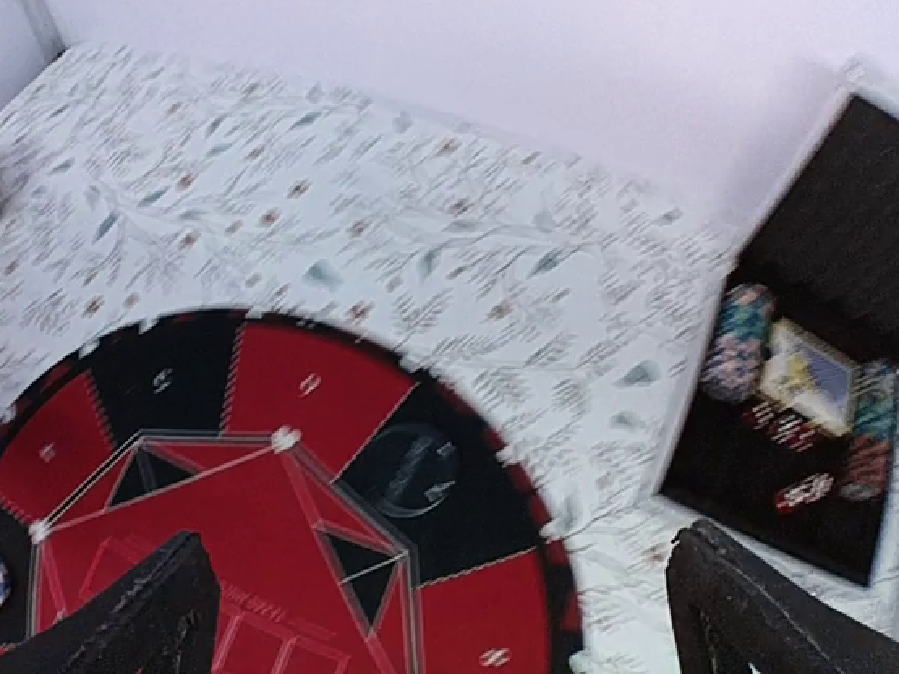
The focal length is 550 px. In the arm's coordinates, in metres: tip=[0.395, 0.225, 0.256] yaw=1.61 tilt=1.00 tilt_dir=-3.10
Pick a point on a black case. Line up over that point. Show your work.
Black case: pixel (851, 251)
Spot straight below the gripper: (445, 583)
Offset right in the image ≈ 0.305 m
Offset up in the image ≈ 0.183 m
Image right, in the arm's axes = (cos(yaw), sin(yaw)) = (cos(1.61), sin(1.61)) = (-0.039, 0.999)
Image up, in the arm's axes = (-sin(yaw), cos(yaw)) = (-0.999, -0.039)
Move = offset right × image right + offset up × image up = 0.305 × (-0.039, 0.999) + 0.183 × (-0.999, -0.039) = (-0.195, 0.298) m
Goal = tip + move = (0.395, 0.225) + (-0.195, 0.298) = (0.200, 0.523) m
Length of the move = √((-0.195)² + 0.298²) = 0.356 m
Lined up before the move (within 0.02 m)? 0.356 ≥ 0.02, so no
